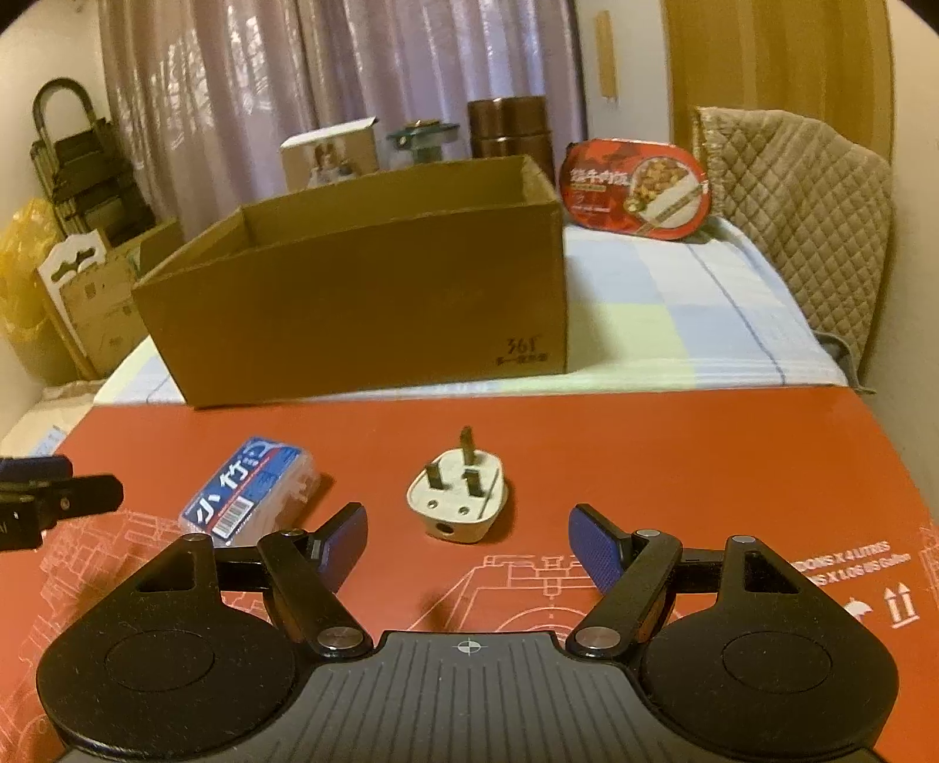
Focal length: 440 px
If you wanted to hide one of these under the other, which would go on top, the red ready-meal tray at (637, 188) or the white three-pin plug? the red ready-meal tray
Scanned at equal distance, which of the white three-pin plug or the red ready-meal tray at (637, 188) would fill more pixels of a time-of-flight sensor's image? the red ready-meal tray
